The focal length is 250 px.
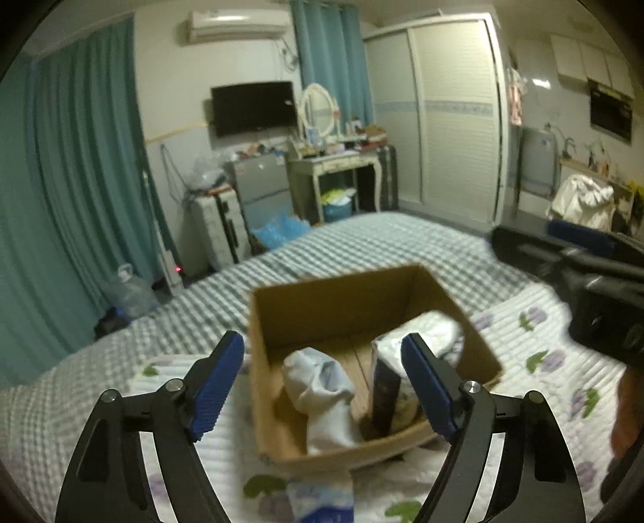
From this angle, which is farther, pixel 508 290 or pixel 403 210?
pixel 403 210

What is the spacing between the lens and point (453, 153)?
5.768 feet

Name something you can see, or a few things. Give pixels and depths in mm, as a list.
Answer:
- cardboard box (374, 290): 292 mm

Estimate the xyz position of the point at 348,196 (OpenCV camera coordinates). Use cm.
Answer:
(24.1, -64.8, 208.9)

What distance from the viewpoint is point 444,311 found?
254 mm

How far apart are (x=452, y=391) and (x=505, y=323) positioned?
0.34m

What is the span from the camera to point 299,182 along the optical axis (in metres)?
1.94

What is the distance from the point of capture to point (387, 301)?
12.08 inches

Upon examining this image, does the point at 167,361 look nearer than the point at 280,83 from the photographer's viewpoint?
Yes

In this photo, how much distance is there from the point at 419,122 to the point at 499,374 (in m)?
2.38

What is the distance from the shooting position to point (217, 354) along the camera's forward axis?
0.09m

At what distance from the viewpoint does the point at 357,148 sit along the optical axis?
189.5cm

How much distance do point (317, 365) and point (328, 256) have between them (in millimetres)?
307

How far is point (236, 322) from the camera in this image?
34.1cm

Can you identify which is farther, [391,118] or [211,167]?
[391,118]

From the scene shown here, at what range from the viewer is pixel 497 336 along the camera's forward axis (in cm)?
29.0

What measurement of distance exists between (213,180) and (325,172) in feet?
2.75

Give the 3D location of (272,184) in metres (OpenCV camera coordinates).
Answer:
(-0.332, -0.597, 1.619)
